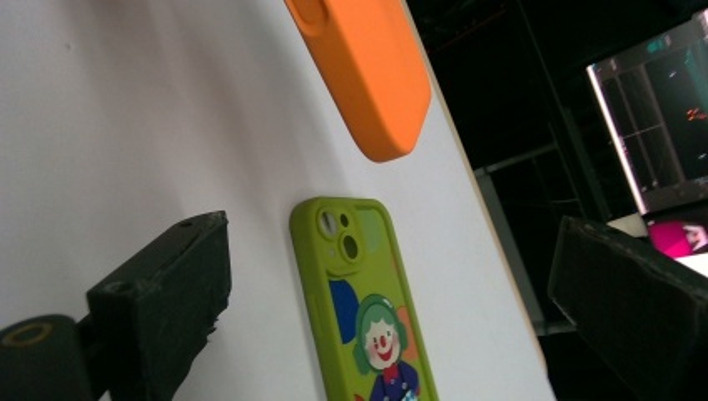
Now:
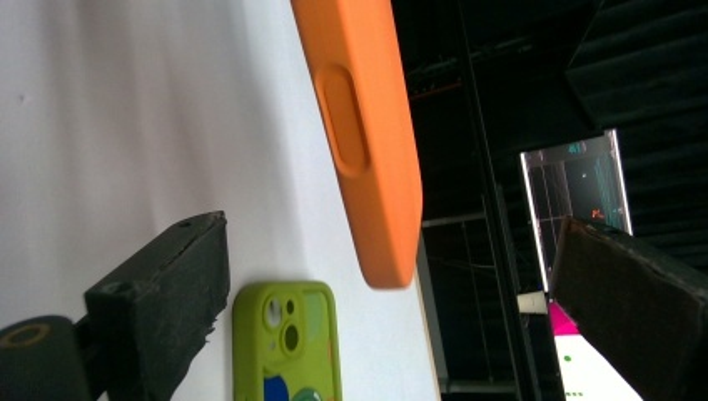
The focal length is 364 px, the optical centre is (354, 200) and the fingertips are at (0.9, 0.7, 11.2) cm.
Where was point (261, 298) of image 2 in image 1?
[313, 209]
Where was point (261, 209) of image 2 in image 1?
[291, 147]
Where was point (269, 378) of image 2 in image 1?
[334, 281]
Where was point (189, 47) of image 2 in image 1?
out of view
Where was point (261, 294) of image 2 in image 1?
[312, 206]
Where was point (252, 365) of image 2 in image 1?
[315, 267]
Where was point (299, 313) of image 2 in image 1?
[355, 226]
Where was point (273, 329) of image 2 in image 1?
[329, 238]
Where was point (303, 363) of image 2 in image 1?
[367, 271]
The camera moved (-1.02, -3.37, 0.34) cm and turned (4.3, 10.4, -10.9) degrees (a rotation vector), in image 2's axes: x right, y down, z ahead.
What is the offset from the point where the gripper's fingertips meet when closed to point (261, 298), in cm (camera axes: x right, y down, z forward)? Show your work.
In image 1: (313, 209)
Lens distortion: small
With the camera's turn undone = (313, 209) rotated by (-4.3, -10.4, 10.9) degrees = (240, 222)
Parallax in y = 222 - 298 = -76 px
Pixels from centre = 222 - 200 = 22 px
Depth = (focal length × move down - pixels from centre × move ahead) / parallax = (364 × (-3.37) - 22 × 0.34) / (-76) = (-1226.68 - 7.48) / (-76) = -1234.16 / (-76) = 16.2 cm
Right of the camera = (x - centre x) × depth / focal length = (261 - 354) × 16.2 / 364 = -4.1 cm
Down from the camera = (y - centre y) × depth / focal length = (298 - 200) × 16.2 / 364 = 4.4 cm
From the fingertips = (right, down, depth) - fingertips = (-4.1, 4.4, 16.2) - (0.9, 0.7, 11.2) = (-5.0, 3.7, 5.0) cm
Between the fingers? no
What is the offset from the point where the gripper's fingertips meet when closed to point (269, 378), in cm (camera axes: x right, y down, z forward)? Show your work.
In image 1: (334, 281)
Lens distortion: small
With the camera's turn undone = (334, 281) rotated by (-4.3, -10.4, 10.9) degrees = (247, 301)
Parallax in y = 301 - 378 = -77 px
Pixels from centre = 301 - 200 = 101 px
Depth = (focal length × move down - pixels from centre × move ahead) / parallax = (364 × (-3.37) - 101 × 0.34) / (-77) = (-1226.68 - 34.34) / (-77) = -1261.02 / (-77) = 16.4 cm
Right of the camera = (x - centre x) × depth / focal length = (269 - 354) × 16.4 / 364 = -3.8 cm
Down from the camera = (y - centre y) × depth / focal length = (378 - 200) × 16.4 / 364 = 8.0 cm
From the fingertips = (right, down, depth) - fingertips = (-3.8, 8.0, 16.4) - (0.9, 0.7, 11.2) = (-4.7, 7.3, 5.2) cm
Between the fingers? no
